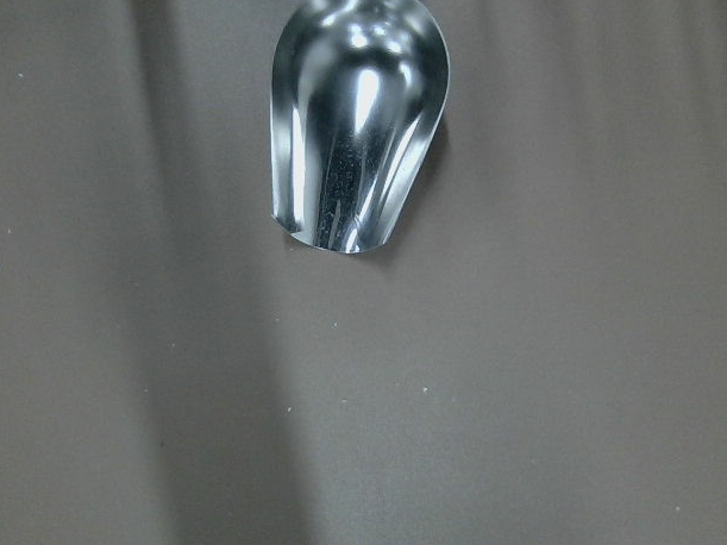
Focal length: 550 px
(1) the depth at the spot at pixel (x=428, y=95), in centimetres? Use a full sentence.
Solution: From the viewpoint of this photo, the spot at pixel (x=428, y=95) is 30.4 centimetres away.
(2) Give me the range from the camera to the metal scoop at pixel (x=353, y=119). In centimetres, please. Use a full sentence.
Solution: The depth of the metal scoop at pixel (x=353, y=119) is 30.7 centimetres.
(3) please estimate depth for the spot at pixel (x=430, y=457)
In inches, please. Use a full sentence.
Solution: The spot at pixel (x=430, y=457) has a depth from the camera of 13.5 inches.
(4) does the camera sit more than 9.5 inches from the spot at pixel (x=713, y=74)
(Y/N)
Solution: Y
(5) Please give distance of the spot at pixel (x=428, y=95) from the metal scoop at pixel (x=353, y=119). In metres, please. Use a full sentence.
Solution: The Euclidean distance from the spot at pixel (x=428, y=95) to the metal scoop at pixel (x=353, y=119) measures 0.043 metres.
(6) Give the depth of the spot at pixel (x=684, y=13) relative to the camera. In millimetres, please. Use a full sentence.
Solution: The range from the camera to the spot at pixel (x=684, y=13) is 328 millimetres.
